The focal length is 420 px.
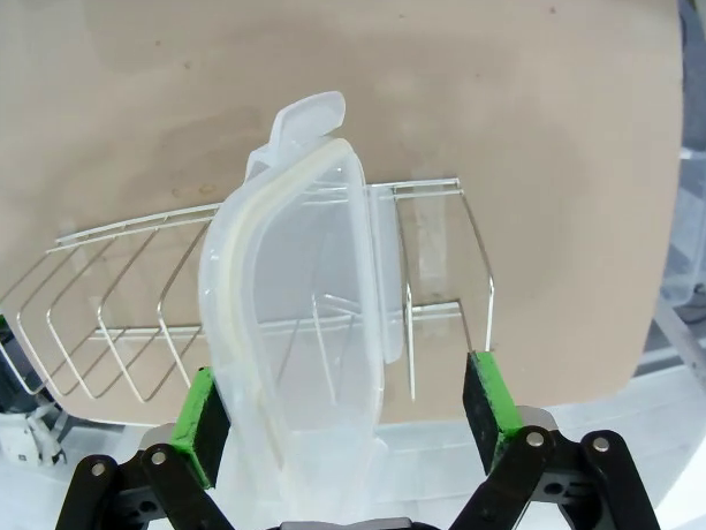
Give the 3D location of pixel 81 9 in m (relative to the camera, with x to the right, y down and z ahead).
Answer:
(-0.173, -0.165, 0.190)

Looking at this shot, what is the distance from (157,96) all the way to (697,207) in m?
1.434

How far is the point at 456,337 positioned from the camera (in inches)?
11.43

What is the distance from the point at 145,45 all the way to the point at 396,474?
4.695ft

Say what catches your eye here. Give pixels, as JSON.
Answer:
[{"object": "lid", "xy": [304, 327]}]

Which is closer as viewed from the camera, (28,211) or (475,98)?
(475,98)

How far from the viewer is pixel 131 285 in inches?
11.27

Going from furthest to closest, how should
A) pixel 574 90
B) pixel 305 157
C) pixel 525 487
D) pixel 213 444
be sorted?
1. pixel 574 90
2. pixel 305 157
3. pixel 213 444
4. pixel 525 487

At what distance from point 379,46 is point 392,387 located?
0.239 metres

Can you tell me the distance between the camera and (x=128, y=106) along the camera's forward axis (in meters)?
0.223

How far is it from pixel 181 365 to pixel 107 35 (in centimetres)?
24.0

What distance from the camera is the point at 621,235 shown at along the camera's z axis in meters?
0.243

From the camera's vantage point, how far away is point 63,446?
1.657m

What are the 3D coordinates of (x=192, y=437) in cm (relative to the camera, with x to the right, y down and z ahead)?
(-4.2, 4.5, 9.8)

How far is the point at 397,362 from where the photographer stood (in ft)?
0.987

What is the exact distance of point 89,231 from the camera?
0.263 metres

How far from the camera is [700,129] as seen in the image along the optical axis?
3.105 feet

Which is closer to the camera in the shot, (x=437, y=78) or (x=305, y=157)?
(x=305, y=157)
